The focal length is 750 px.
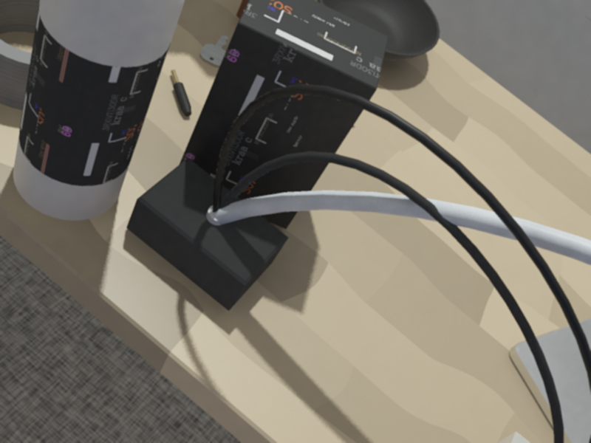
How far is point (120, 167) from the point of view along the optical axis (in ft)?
1.649

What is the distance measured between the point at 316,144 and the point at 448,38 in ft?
2.184

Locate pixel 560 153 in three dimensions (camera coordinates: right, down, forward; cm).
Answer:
(28.6, -7.4, 80.8)

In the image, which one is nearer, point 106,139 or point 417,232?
point 106,139

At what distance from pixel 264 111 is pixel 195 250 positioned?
10.6cm

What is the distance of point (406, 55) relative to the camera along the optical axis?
739mm

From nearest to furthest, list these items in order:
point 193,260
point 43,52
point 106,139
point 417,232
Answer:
point 43,52 < point 106,139 < point 193,260 < point 417,232

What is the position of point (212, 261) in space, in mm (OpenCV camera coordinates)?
(-56, 27, 506)

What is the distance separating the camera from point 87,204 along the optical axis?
1.691 feet

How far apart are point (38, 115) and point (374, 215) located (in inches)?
11.75

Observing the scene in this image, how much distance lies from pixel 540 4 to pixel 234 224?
685mm

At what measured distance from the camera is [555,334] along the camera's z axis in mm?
626

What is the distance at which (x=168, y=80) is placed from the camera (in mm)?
644

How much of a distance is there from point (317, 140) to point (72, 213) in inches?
6.96

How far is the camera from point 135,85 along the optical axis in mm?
436

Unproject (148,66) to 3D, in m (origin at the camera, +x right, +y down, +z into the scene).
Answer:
(-0.084, -0.089, 0.430)

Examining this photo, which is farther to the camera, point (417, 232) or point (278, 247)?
point (417, 232)

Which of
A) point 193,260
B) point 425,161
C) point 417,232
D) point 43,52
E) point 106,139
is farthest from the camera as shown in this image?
point 425,161

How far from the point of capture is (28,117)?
46.9 cm

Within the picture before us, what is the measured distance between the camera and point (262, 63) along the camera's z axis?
0.483 meters

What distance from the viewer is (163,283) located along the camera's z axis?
0.524 metres

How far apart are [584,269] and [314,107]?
0.357 meters

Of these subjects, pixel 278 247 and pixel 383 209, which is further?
pixel 278 247
